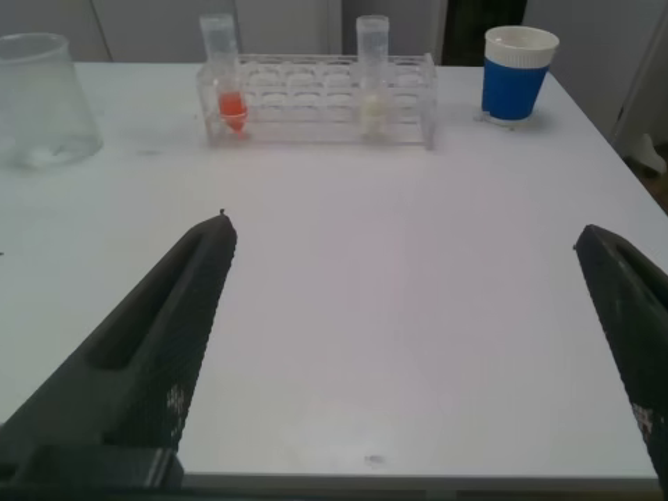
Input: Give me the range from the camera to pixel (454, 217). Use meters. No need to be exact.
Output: Approximately 0.39 m
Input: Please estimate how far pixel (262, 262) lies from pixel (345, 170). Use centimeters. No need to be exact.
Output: Approximately 14 cm
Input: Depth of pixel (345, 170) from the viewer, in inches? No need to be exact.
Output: Approximately 18 in
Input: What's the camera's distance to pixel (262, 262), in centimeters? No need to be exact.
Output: Approximately 35 cm
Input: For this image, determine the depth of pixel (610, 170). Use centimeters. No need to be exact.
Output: Approximately 43 cm
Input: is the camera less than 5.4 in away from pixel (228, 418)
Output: No
